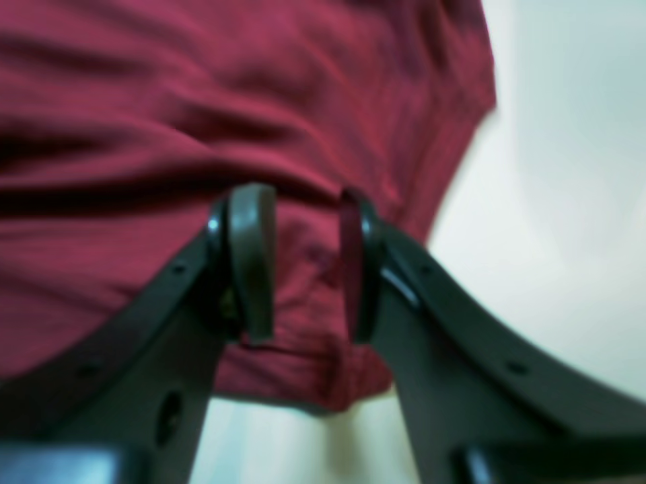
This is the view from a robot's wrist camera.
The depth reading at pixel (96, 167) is 14.2 cm.
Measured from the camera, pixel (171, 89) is 15.9 cm away.
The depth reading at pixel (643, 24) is 26.4 cm.
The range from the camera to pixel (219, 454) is 14.2 cm.
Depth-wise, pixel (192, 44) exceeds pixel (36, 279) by 3.7 cm.
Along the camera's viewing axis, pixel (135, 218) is 15.0 cm out.
